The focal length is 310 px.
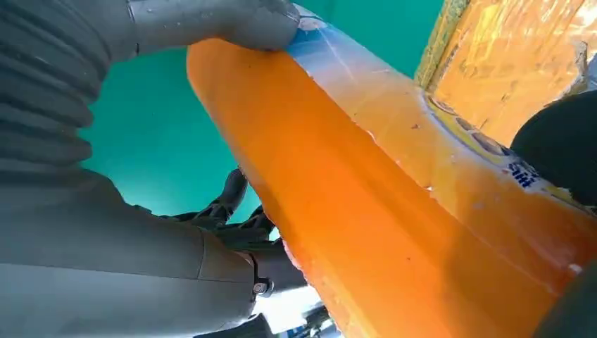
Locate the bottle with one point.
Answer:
[394,211]

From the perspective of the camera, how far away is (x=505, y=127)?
1.817 ft

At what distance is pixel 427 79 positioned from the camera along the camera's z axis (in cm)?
42.0
